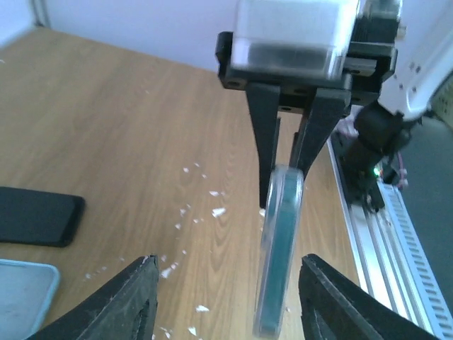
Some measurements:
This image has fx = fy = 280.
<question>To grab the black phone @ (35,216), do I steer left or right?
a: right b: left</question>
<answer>b</answer>
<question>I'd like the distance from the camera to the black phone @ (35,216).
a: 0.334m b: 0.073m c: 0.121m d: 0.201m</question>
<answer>a</answer>
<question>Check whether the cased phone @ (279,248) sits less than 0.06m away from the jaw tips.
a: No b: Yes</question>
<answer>b</answer>
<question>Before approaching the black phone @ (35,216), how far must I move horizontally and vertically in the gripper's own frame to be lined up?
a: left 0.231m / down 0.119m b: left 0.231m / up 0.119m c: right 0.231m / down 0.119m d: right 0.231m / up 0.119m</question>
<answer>a</answer>
